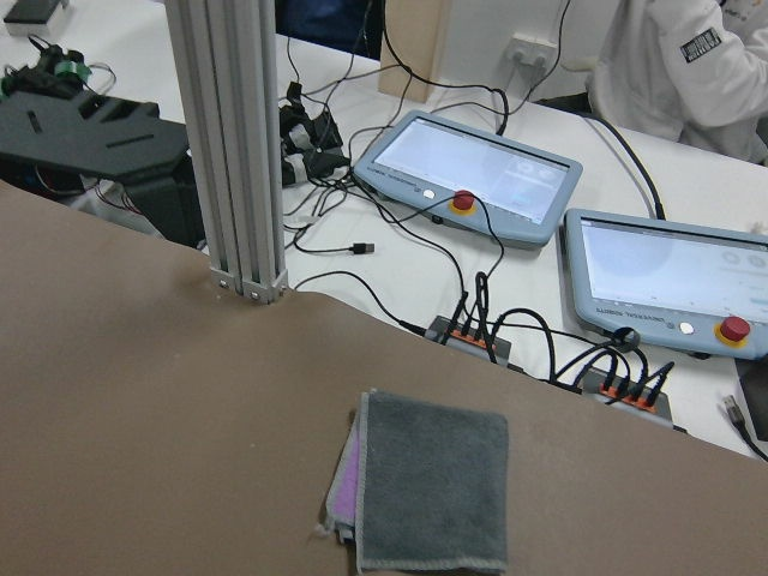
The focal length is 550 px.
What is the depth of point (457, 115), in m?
0.99
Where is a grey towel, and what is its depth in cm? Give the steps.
Position in the image: (430, 513)
Endpoints: (358, 481), (506, 482)
Apparent size = sqrt((506 - 358)**2 + (482 - 481)**2) = 148 px
Physical size ~ 11.0 cm
Distance from the camera = focal length * physical size / apparent size = 550 * 11.0 / 148 = 40.9 cm
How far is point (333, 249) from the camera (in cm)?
73.0
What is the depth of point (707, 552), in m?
0.41
